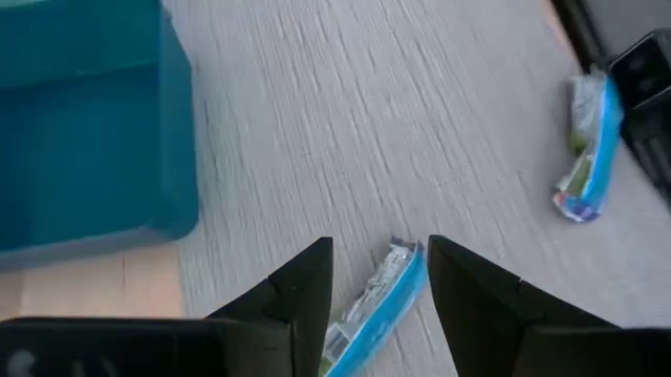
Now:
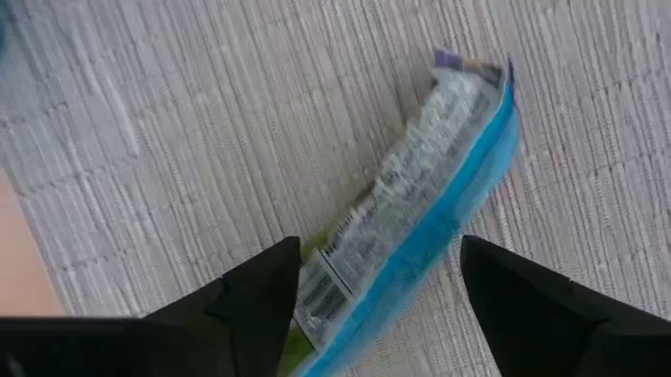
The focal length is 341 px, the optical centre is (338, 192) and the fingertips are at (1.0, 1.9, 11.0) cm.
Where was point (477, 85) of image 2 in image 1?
[406, 251]
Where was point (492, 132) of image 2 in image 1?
[411, 269]
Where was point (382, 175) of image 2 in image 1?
[367, 286]
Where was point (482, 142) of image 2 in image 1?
[410, 273]
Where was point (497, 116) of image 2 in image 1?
[415, 264]
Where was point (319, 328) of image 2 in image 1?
[334, 359]
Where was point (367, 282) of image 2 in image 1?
[359, 334]
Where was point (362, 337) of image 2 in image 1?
[355, 364]
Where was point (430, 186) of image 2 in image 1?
[386, 290]
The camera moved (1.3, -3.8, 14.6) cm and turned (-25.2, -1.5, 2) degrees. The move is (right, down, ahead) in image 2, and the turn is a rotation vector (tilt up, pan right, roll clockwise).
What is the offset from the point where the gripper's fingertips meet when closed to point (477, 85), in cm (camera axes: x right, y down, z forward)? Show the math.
In image 1: (406, 251)
Lens distortion: small
With the camera's turn undone = (406, 251) rotated by (25.2, 1.5, -2) degrees = (417, 95)
Shift in x = 417 - 477 = -60 px
Pixels from centre = 417 - 338 = 79 px
Depth = (focal length · move right - pixels from centre · move ahead) / shift = (341 · 1.3 - 79 · 14.6) / (-60) = (443.3 - 1153.4) / (-60) = -710.1 / (-60) = 11.8 cm
Right of the camera = (x - centre x) · depth / focal length = (477 - 338) · 11.8 / 341 = 4.8 cm
Down from the camera = (y - centre y) · depth / focal length = (85 - 192) · 11.8 / 341 = -3.7 cm
Offset = (right, down, depth) - fingertips = (4.8, -3.7, 11.8) - (1.0, 1.9, 11.0) = (3.8, -5.6, 0.8) cm
Between the fingers? no
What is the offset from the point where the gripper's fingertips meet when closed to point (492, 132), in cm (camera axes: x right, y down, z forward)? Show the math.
In image 1: (411, 269)
Lens distortion: small
With the camera's turn undone = (411, 269) rotated by (25.2, 1.5, -2) degrees = (421, 114)
Shift in x = 421 - 492 = -71 px
Pixels from centre = 421 - 338 = 83 px
Depth = (focal length · move right - pixels from centre · move ahead) / shift = (341 · 1.3 - 83 · 14.6) / (-71) = (443.3 - 1211.8) / (-71) = -768.5 / (-71) = 10.8 cm
Right of the camera = (x - centre x) · depth / focal length = (492 - 338) · 10.8 / 341 = 4.9 cm
Down from the camera = (y - centre y) · depth / focal length = (132 - 192) · 10.8 / 341 = -1.9 cm
Offset = (right, down, depth) - fingertips = (4.9, -1.9, 10.8) - (1.0, 1.9, 11.0) = (3.9, -3.8, -0.2) cm
Between the fingers? no
